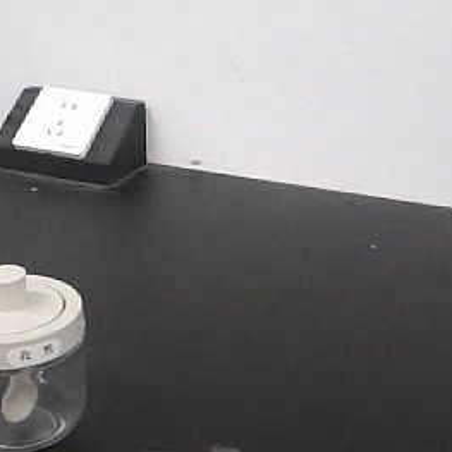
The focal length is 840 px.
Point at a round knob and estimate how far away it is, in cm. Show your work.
Pixel: (7, 294)
Opposite edges: (2, 264), (10, 310)
Apparent size = sqrt((10 - 2)**2 + (310 - 264)**2) = 47 px
Real size ~ 2.6 cm
Distance = focal length * real size / apparent size = 840 * 2.6 / 47 = 46.5 cm
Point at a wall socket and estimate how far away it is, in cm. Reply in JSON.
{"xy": [64, 119], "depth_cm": 89.2}
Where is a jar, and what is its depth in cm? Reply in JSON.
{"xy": [11, 329], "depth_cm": 43.8}
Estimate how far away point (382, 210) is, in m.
0.811
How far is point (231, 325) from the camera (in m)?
0.610
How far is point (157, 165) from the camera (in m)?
0.920
